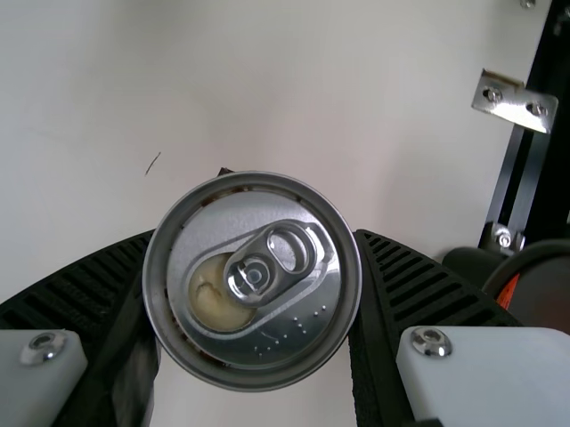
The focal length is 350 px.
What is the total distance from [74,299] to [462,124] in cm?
31.3

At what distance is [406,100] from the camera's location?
0.304 meters

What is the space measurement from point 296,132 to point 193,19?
5.65 inches

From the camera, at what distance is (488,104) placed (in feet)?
0.994

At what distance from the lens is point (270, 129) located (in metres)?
0.300

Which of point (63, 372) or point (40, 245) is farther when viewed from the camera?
point (40, 245)

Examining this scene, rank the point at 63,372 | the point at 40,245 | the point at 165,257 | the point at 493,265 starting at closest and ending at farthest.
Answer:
the point at 63,372, the point at 165,257, the point at 493,265, the point at 40,245

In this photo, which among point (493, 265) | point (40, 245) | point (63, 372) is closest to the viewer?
point (63, 372)

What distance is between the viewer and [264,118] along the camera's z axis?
30.2cm

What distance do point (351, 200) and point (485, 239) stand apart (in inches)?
4.54

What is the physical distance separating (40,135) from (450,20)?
0.381m

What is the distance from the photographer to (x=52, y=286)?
3.43 inches

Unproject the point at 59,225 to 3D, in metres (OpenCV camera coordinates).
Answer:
(-0.190, 0.015, 0.289)

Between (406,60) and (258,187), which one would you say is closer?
(258,187)

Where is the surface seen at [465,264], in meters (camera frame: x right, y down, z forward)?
(0.131, 0.041, 0.250)

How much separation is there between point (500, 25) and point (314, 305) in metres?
0.348

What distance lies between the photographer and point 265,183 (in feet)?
0.344

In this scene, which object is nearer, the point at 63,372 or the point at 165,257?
the point at 63,372

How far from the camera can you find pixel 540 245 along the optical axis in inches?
7.81

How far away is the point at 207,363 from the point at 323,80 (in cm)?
27.0

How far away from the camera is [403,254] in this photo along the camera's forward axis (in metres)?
0.105

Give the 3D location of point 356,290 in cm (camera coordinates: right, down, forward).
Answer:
(2.0, 2.3, 9.5)

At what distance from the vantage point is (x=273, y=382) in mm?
89
